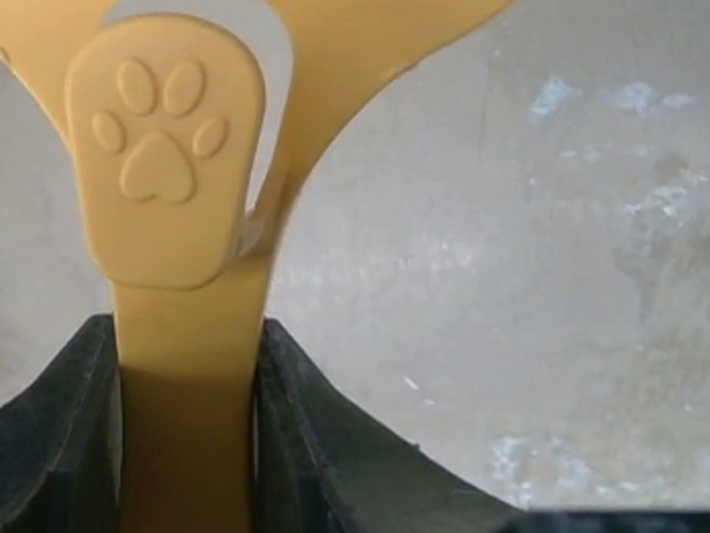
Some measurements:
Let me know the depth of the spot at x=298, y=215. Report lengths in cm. 50.4 cm
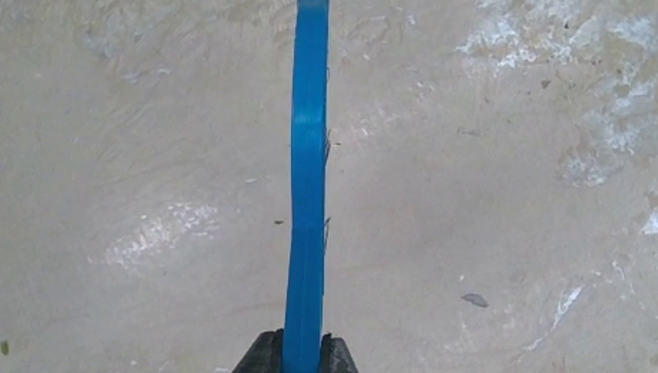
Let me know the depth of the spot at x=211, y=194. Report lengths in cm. 33.6 cm
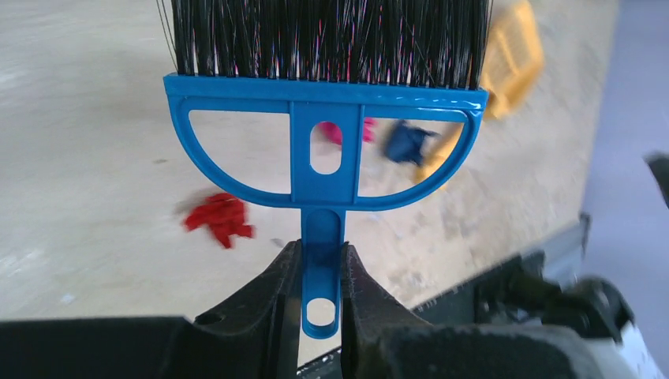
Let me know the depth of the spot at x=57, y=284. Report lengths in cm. 21.0 cm
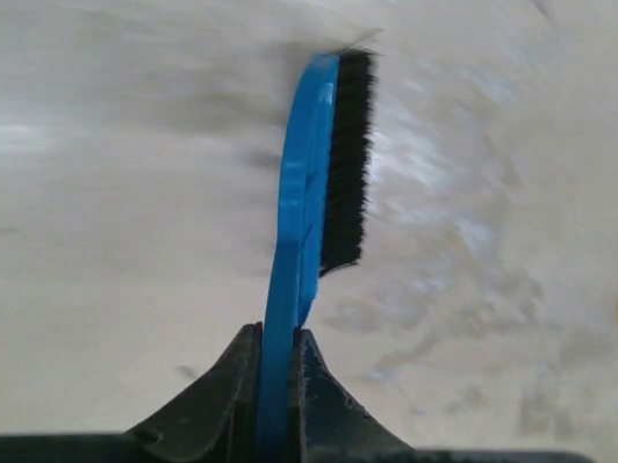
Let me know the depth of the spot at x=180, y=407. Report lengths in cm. 8.5 cm
